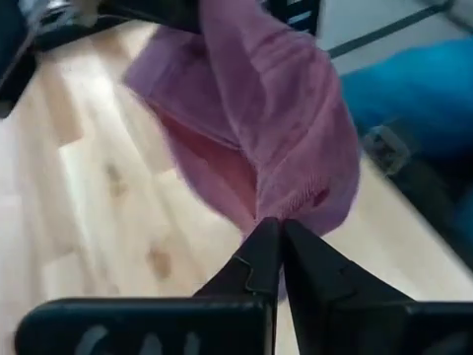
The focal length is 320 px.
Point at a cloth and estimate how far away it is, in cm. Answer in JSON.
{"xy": [238, 85], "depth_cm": 15.1}
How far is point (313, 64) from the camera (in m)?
0.139
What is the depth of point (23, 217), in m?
0.355
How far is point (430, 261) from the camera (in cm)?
31.0
